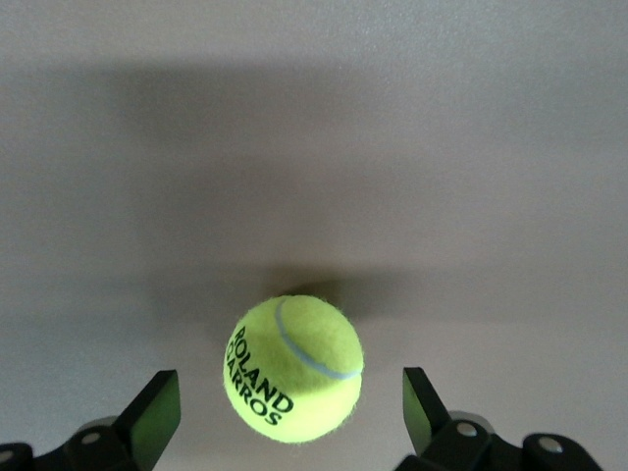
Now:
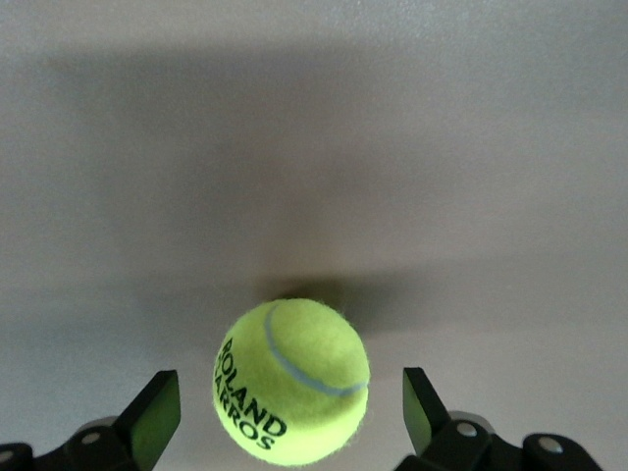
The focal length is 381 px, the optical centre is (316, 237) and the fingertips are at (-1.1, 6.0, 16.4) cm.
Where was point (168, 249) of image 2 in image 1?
[183, 246]
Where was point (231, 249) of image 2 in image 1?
[243, 248]
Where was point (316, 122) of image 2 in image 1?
[323, 137]
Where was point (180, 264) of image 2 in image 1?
[194, 259]
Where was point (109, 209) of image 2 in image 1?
[130, 209]
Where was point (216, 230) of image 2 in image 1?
[230, 230]
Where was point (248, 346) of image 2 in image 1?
[261, 333]
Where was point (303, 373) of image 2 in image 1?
[310, 357]
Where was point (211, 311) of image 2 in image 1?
[220, 304]
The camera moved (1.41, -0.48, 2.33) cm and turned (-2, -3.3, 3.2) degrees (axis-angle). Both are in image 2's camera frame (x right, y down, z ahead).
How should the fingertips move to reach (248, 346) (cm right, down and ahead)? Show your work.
In image 1: (261, 333)
Lens distortion: small
Corrected for the turn = (261, 333) rotated by (2, 3.3, -3.2) degrees = (289, 321)
Disparity in x = 289 - 248 = 41 px
Pixels from centre = 289 - 316 = -27 px
Depth = (focal length × move right - pixels from centre × move ahead) / disparity = (381 × 1.41 - (-27) × 2.33) / 41 = (537.21 - (-62.91)) / 41 = 600.12 / 41 = 14.6 cm
Right of the camera = (x - centre x) × depth / focal length = (248 - 316) × 14.6 / 381 = -2.6 cm
Down from the camera = (y - centre y) × depth / focal length = (346 - 237) × 14.6 / 381 = 4.2 cm
Offset = (right, down, depth) - fingertips = (-2.6, 4.2, 14.6) - (-1.1, 6.0, 16.4) = (-1.5, -1.8, -1.8) cm
Is that point where the fingertips would close? no
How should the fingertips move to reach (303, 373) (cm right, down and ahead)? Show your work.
In image 1: (310, 357)
Lens distortion: small
Corrected for the turn = (310, 357) rotated by (2, 3.3, -3.2) degrees = (338, 342)
Disparity in x = 338 - 303 = 35 px
Pixels from centre = 338 - 316 = 22 px
Depth = (focal length × move right - pixels from centre × move ahead) / disparity = (381 × 1.41 - 22 × 2.33) / 35 = (537.21 - 51.26) / 35 = 485.95 / 35 = 13.9 cm
Right of the camera = (x - centre x) × depth / focal length = (303 - 316) × 13.9 / 381 = -0.5 cm
Down from the camera = (y - centre y) × depth / focal length = (373 - 237) × 13.9 / 381 = 5.0 cm
Offset = (right, down, depth) - fingertips = (-0.5, 5.0, 13.9) - (-1.1, 6.0, 16.4) = (0.6, -1.0, -2.5) cm
Is that point where the fingertips would close? maybe
